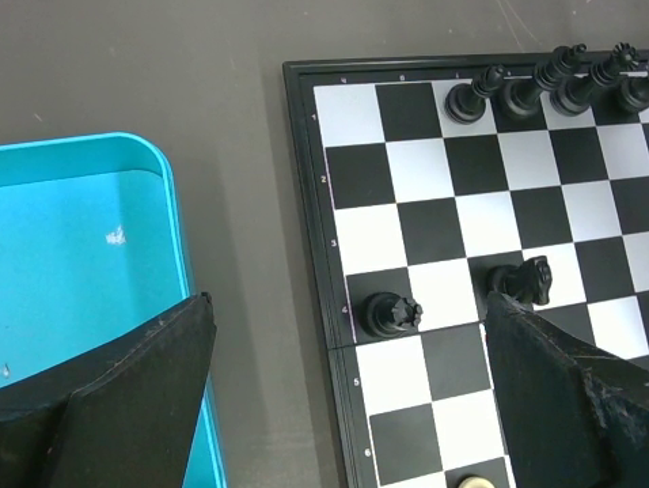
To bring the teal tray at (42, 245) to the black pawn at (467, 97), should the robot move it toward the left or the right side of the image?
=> Right
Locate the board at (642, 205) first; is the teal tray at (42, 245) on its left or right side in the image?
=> Left
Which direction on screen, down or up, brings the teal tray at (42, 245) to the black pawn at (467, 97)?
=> Up
